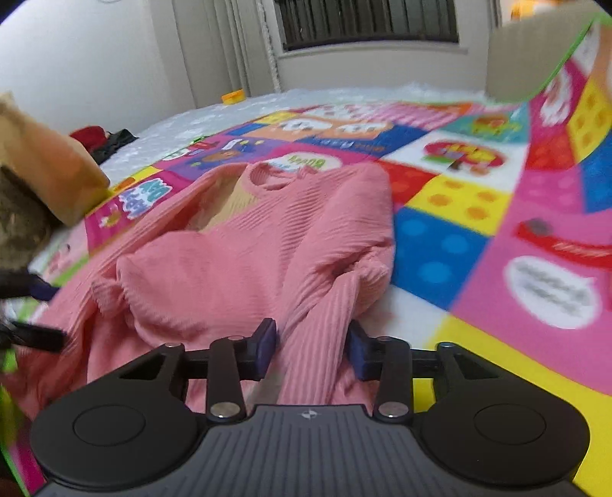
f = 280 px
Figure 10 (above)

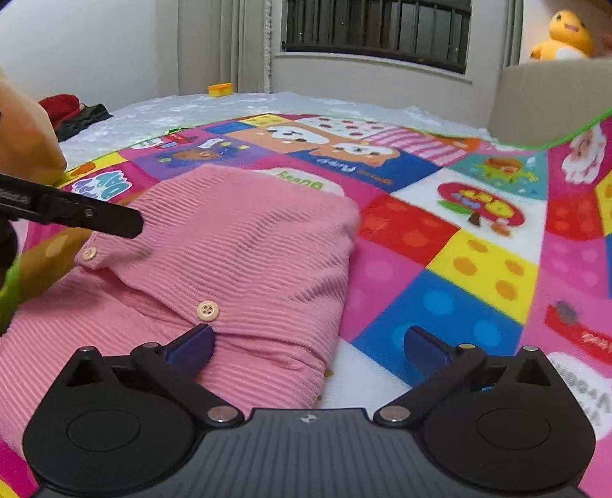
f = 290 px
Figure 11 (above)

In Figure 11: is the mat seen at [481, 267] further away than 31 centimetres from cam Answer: No
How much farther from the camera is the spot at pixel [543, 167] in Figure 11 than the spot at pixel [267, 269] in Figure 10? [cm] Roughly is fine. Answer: 22
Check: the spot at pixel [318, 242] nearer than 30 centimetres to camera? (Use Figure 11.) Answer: Yes
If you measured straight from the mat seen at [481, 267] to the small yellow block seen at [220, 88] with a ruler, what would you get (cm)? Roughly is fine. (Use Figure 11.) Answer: 134
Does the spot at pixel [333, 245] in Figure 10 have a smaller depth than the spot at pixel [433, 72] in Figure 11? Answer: Yes
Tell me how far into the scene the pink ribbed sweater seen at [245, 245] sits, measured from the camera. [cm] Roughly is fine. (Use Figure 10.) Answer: 19
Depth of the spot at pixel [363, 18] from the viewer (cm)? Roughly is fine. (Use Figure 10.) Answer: 154
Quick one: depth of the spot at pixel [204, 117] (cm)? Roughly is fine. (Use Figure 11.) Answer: 75
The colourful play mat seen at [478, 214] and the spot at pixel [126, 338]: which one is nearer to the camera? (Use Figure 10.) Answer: spot at pixel [126, 338]
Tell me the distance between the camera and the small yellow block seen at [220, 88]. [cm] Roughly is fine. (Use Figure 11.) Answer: 118
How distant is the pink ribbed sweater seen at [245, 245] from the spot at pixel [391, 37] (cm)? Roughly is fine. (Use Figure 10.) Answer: 221
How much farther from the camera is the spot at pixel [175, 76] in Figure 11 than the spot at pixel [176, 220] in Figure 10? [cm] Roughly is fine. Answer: 144
